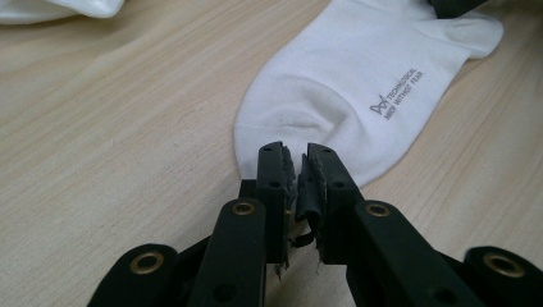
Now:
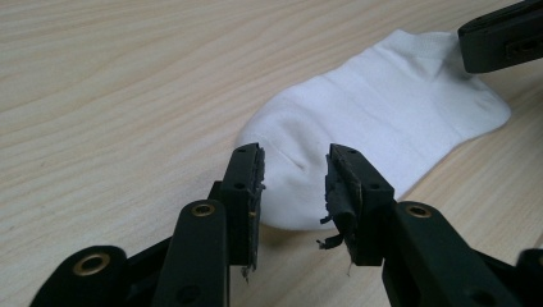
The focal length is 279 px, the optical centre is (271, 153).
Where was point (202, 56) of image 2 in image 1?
out of view
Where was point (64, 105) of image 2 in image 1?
out of view
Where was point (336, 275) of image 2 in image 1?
[116, 88]
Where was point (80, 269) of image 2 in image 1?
on the gripper
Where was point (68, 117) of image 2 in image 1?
out of view
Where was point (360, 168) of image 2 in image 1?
on the gripper
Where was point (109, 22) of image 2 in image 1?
out of view
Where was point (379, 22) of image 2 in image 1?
out of view
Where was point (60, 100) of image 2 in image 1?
out of view
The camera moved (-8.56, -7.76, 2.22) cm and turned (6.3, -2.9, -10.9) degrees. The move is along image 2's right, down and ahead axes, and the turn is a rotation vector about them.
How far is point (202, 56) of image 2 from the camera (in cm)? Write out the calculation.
Same point in image 1: out of view, so can't triangulate
Depth ≈ 16.6 cm
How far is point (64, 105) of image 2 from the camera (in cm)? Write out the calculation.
Same point in image 1: out of view, so can't triangulate
Depth ≈ 13.4 cm
